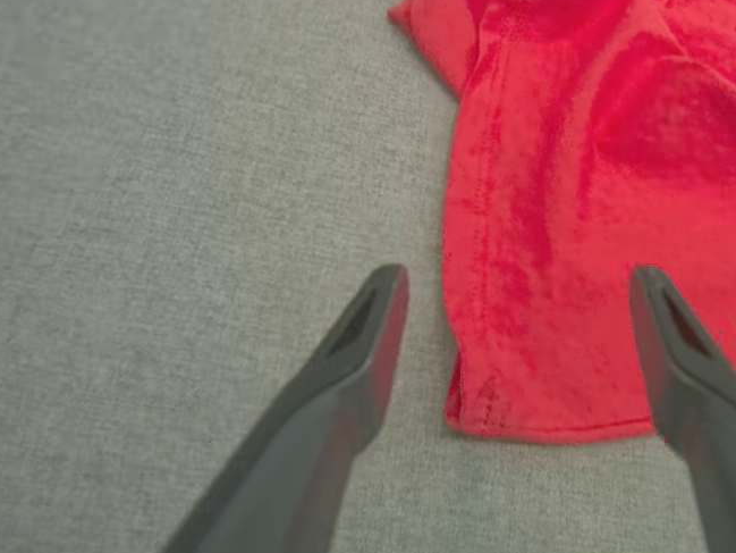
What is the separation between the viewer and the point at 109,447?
0.532ft

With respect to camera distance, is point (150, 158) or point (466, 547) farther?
point (150, 158)

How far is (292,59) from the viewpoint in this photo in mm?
223

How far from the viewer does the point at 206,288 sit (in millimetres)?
180

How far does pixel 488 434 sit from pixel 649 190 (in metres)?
0.12

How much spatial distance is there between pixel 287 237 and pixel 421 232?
44 mm

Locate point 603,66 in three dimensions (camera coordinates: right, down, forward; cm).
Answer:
(9.5, -8.7, 21.1)

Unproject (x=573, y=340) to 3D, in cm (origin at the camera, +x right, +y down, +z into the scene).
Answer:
(6.7, 2.2, 17.5)

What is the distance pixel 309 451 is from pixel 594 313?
0.430ft

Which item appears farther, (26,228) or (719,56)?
(719,56)

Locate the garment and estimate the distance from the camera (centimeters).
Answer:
[683, 158], 20.4 centimeters

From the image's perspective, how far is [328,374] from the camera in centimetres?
8.6

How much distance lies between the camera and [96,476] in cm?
16.0

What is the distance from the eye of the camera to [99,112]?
0.665 feet

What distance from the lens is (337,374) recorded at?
0.09m

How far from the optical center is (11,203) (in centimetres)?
18.6

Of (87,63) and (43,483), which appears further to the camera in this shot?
(87,63)

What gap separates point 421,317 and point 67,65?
0.15 meters
